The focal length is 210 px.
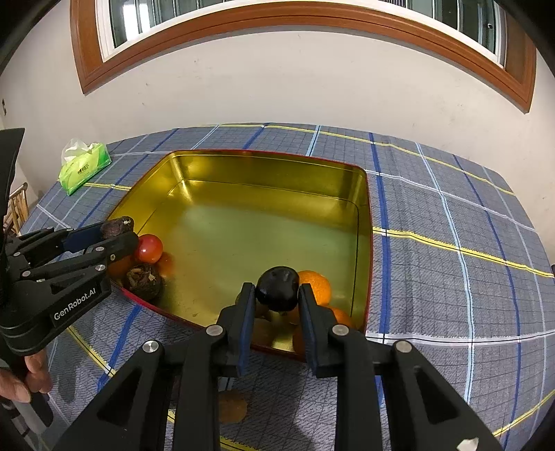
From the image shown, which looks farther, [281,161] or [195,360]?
[281,161]

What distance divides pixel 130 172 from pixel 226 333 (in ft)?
1.234

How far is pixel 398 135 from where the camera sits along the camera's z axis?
0.440 meters

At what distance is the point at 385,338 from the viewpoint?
0.443 ft

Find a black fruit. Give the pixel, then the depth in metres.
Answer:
[278,288], 0.109 metres

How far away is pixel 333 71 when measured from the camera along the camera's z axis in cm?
36.7

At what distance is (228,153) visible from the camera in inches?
8.70

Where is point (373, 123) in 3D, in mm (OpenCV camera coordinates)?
(240, -279, 438)

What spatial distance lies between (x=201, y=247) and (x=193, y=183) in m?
0.112

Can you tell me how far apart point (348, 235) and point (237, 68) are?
0.485m

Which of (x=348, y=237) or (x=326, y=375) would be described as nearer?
(x=326, y=375)

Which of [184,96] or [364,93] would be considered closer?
[364,93]

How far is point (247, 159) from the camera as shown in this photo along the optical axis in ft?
0.730

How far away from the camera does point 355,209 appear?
217 millimetres

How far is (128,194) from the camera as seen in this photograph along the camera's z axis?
18.6cm

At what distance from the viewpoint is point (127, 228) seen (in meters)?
0.151

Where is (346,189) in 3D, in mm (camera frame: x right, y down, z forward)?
(74, -49, 214)

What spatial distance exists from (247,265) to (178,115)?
575 millimetres
